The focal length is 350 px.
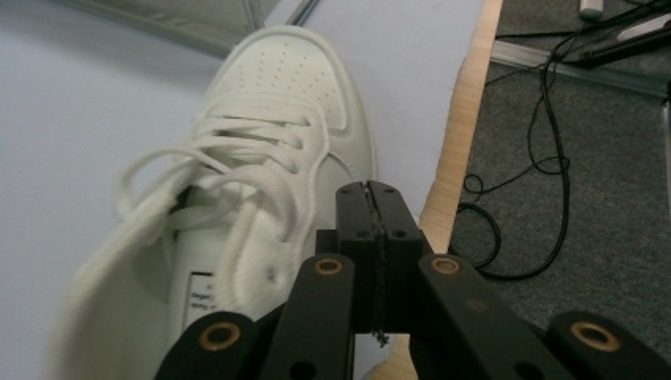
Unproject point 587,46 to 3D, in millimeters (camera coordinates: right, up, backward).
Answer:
(818, 461, -1102)

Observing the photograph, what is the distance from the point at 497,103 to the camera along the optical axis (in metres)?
1.045

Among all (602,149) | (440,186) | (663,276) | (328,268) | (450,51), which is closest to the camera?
(328,268)

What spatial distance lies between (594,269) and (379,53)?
0.874m

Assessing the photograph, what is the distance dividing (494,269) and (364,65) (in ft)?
2.455

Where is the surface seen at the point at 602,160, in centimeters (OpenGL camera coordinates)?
(74.4, 8.0, -94.9)

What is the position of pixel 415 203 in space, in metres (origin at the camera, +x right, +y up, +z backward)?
(0.049, -0.008, -0.209)

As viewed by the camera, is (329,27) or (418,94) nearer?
(418,94)

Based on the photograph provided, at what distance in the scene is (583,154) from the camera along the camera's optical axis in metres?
0.959

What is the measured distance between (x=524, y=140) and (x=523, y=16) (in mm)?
518

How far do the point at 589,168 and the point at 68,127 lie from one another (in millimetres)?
1132

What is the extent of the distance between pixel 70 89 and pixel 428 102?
0.262m

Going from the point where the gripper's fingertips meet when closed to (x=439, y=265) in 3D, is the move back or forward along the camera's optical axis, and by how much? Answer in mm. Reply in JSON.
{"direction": "back", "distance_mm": 39}

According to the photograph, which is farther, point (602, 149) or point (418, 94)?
point (602, 149)

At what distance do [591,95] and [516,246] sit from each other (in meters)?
0.567

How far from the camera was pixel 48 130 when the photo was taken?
0.238m

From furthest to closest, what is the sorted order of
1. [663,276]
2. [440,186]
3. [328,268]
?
[663,276], [440,186], [328,268]

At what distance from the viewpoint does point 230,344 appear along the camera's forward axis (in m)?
0.055

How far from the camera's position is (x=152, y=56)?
0.870ft

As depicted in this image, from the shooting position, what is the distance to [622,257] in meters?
0.837

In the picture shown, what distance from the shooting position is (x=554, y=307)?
31.33 inches

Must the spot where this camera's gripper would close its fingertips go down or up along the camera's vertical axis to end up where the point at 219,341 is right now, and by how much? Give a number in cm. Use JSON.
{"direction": "down", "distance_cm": 1.8}

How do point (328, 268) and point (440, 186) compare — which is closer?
point (328, 268)

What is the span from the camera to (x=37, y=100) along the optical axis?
0.820 ft

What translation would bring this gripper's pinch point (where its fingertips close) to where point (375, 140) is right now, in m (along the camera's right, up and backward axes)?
(0.018, 0.039, -0.116)

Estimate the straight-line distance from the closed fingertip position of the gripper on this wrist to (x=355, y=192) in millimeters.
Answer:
6

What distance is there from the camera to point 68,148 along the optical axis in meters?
0.231
